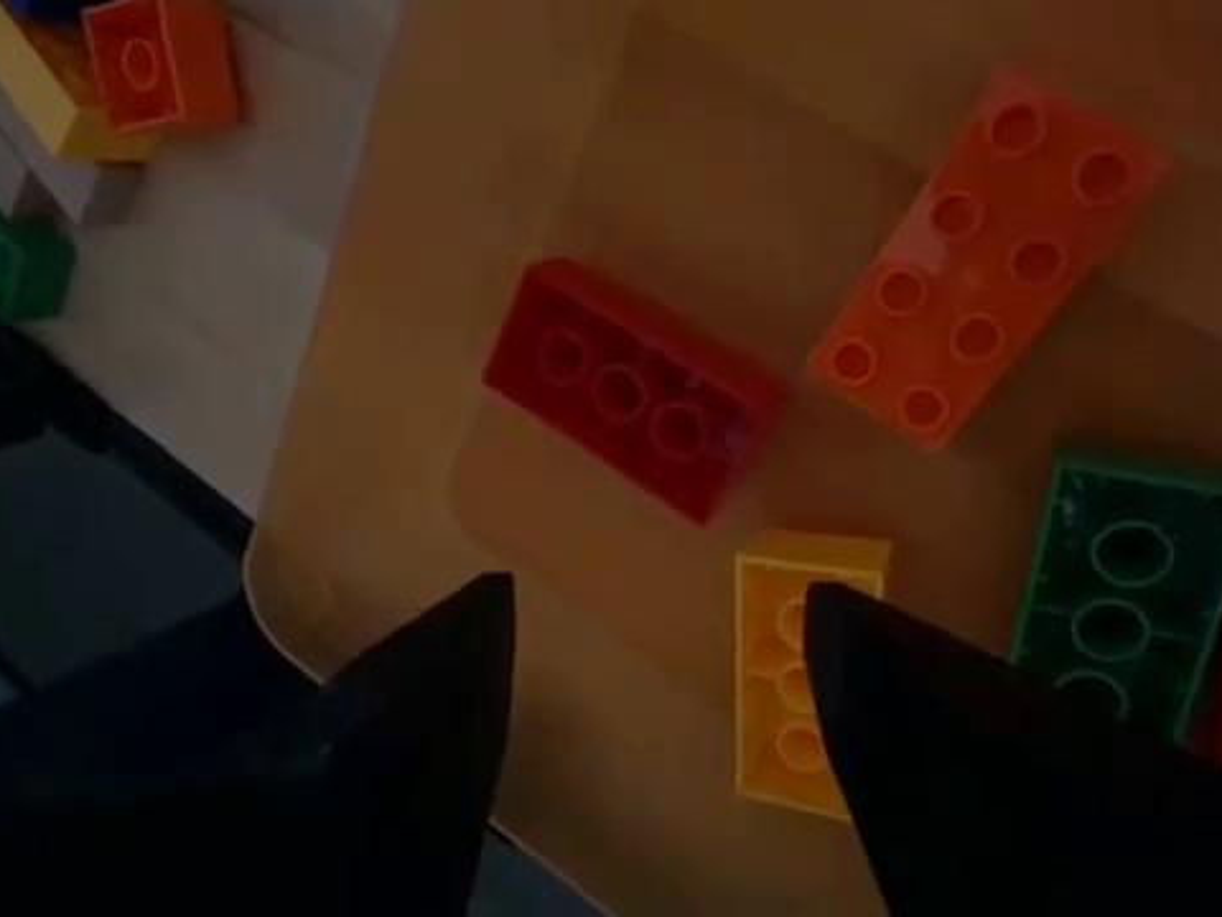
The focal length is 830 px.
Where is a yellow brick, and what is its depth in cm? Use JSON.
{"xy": [31, 54], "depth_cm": 22.6}
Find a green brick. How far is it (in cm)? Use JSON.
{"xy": [1146, 533], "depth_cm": 15.2}
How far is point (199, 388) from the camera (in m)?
0.28
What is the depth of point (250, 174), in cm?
24.5
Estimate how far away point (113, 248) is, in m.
0.28
